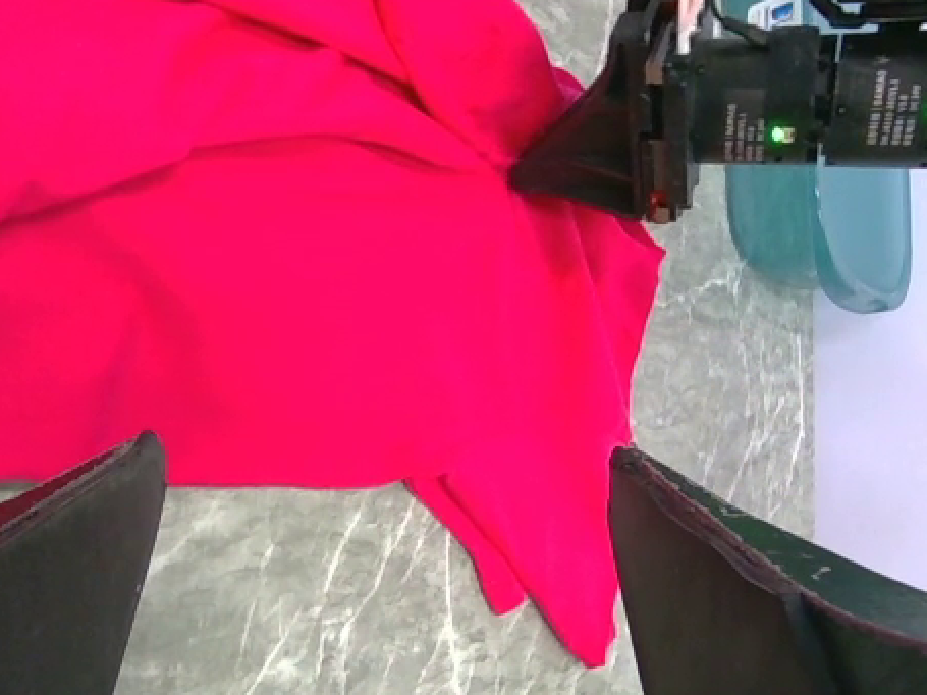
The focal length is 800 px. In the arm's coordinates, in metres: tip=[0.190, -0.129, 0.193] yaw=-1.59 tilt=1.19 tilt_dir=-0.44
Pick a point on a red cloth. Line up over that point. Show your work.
Red cloth: at (143, 147)
Going straight down, the gripper lands at: (30, 458)
Offset right in the picture ≈ 0.024 m
Offset up in the picture ≈ 0.113 m
Picture right, in the arm's axes = (cos(yaw), sin(yaw)) = (cos(-1.59), sin(-1.59)) = (-0.019, -1.000)
Picture up, in the arm's axes = (-sin(yaw), cos(yaw)) = (1.000, -0.019)
Move = offset right × picture right + offset up × picture up = 0.024 × (-0.019, -1.000) + 0.113 × (1.000, -0.019) = (0.113, -0.026) m
Target = tip + move = (0.190, -0.129) + (0.113, -0.026) = (0.303, -0.155) m
Distance to move = √(0.113² + (-0.026)²) = 0.116 m
Lined up before the move (within 0.02 m)? 0.116 ≥ 0.02, so no
